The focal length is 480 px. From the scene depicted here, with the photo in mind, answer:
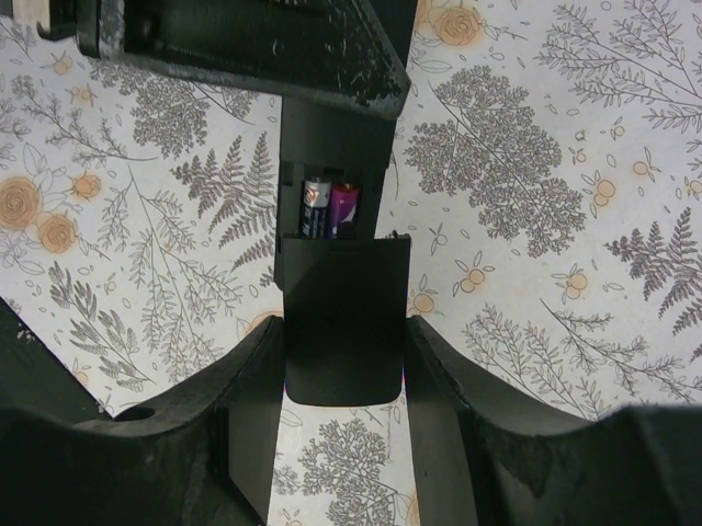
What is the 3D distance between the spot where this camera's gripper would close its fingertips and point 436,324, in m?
0.158

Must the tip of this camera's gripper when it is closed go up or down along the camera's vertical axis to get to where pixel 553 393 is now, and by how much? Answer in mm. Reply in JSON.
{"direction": "down", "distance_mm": 59}

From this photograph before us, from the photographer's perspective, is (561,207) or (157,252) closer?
(561,207)

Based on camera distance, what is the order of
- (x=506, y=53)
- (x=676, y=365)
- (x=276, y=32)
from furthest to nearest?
(x=506, y=53) → (x=676, y=365) → (x=276, y=32)

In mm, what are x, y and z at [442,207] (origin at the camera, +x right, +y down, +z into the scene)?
(58, -35, 302)

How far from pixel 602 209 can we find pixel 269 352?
0.835 ft

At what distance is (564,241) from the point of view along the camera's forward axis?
292mm

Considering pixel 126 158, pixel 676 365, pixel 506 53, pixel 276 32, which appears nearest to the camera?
pixel 276 32

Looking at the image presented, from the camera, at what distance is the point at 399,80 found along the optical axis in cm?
14.0

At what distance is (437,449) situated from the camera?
3.32 inches

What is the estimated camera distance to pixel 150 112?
1.083 ft

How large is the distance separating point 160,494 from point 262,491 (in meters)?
0.055

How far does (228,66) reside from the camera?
0.126m

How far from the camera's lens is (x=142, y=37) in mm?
113

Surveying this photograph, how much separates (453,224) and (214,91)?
18.6 centimetres

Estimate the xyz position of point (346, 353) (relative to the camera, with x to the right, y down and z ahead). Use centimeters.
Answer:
(-0.2, 2.8, 14.5)

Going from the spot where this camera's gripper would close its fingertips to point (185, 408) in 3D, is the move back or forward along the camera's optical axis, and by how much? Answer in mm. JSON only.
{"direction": "back", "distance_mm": 72}

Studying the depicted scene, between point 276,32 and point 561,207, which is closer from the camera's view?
point 276,32

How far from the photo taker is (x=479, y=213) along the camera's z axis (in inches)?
11.78

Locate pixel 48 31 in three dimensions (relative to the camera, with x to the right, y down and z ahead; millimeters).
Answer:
(-71, -54, 110)

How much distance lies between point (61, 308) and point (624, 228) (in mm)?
373

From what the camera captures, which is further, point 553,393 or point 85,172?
point 85,172

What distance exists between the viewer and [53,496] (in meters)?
0.036

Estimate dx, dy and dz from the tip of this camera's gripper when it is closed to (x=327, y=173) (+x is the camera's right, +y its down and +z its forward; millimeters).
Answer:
(-6, -50, 11)

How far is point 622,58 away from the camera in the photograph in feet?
0.979

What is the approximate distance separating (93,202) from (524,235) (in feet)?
0.954

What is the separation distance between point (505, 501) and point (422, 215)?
255 mm
